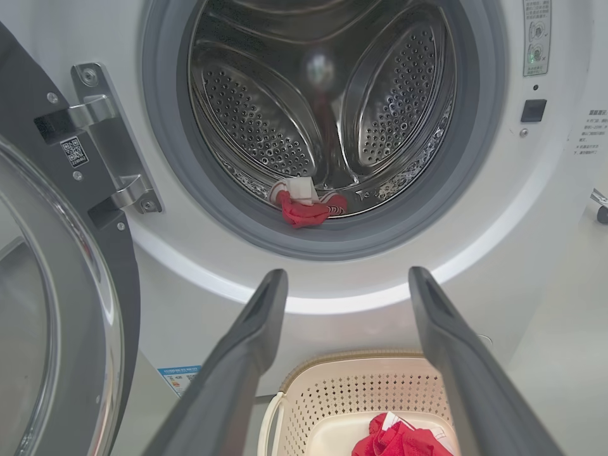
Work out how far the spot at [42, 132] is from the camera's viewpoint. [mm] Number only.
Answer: 232
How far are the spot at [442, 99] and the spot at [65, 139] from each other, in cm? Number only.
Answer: 33.0
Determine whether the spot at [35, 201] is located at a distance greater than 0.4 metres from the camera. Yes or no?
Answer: no
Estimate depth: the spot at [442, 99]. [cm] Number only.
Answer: 30.9
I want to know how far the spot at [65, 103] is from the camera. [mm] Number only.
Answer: 246
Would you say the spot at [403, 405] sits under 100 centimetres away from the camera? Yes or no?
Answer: yes
